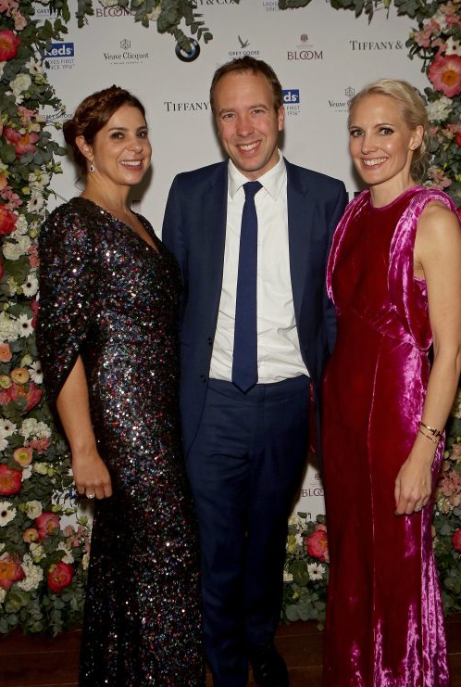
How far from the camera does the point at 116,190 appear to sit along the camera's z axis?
225 centimetres

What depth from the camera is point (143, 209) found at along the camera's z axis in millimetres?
3152

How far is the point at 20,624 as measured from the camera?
3144 millimetres

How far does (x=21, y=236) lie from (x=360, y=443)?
1593mm

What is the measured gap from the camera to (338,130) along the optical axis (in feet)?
10.1

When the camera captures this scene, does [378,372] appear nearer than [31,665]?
Yes

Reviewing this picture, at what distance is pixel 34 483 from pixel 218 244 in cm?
137

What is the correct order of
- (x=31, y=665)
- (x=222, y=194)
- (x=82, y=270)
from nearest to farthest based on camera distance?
(x=82, y=270) < (x=222, y=194) < (x=31, y=665)

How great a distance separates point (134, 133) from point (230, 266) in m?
0.49

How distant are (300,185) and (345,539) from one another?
1.09m

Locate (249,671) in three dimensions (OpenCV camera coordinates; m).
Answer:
(0.07, 1.24, 2.83)

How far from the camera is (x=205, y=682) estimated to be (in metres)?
2.30

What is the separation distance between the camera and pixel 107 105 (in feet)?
7.17

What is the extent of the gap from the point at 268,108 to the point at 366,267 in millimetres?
592

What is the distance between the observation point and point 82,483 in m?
2.13

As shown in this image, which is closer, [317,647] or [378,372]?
[378,372]

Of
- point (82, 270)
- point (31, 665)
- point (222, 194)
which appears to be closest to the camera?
point (82, 270)

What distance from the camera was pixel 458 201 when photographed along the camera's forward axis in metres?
2.99

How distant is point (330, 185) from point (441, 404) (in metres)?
0.83

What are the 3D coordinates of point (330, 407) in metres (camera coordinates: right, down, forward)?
(0.30, 0.19, 2.26)

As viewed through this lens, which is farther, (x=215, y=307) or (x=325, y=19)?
(x=325, y=19)

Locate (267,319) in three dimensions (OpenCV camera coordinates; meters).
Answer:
(0.12, -0.07, 2.37)

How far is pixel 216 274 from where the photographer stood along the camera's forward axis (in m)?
2.35
